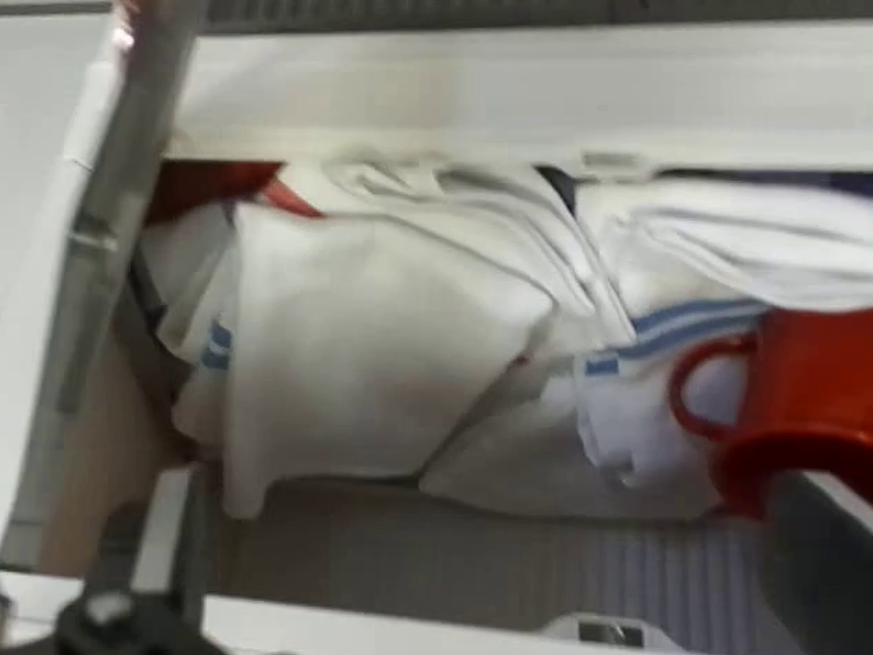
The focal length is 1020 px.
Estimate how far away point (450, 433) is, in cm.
54.8
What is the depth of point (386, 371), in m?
0.506
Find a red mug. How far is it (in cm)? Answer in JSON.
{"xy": [850, 392], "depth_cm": 40.4}
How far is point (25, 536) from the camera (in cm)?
34.0
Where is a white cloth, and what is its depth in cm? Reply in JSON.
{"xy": [702, 239], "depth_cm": 41.6}
